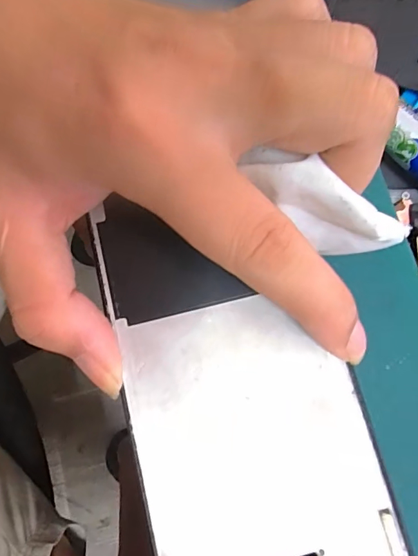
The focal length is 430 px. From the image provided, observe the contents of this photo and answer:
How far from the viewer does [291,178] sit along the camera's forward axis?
118 mm

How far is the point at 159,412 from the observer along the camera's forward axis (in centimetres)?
14.5

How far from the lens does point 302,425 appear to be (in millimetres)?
148

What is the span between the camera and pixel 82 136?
109 millimetres

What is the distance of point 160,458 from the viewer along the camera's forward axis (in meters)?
0.144

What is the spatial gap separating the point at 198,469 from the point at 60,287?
71 mm

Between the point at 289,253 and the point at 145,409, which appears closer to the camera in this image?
the point at 289,253

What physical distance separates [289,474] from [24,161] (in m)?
0.126

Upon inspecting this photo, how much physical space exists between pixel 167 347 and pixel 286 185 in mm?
65

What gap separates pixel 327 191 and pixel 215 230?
3.2cm

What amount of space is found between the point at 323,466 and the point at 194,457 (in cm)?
4.0

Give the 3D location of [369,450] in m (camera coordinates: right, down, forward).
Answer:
(0.049, 0.052, 0.148)

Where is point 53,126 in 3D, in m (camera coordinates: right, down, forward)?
(-0.043, -0.042, 0.112)

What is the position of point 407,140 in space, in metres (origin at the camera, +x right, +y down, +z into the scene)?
(0.073, -0.052, 0.160)

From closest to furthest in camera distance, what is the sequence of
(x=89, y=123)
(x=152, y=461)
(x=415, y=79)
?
(x=89, y=123) → (x=152, y=461) → (x=415, y=79)

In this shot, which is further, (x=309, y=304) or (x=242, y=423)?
(x=242, y=423)

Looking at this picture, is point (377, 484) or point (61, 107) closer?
point (61, 107)

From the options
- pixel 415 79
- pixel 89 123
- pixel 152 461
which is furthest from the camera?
pixel 415 79

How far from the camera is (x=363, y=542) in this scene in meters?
0.146

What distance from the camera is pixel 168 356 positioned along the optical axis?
0.146 metres

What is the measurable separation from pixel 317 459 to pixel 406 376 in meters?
0.041

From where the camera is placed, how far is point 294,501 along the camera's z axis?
147 millimetres

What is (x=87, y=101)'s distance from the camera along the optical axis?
4.23 inches
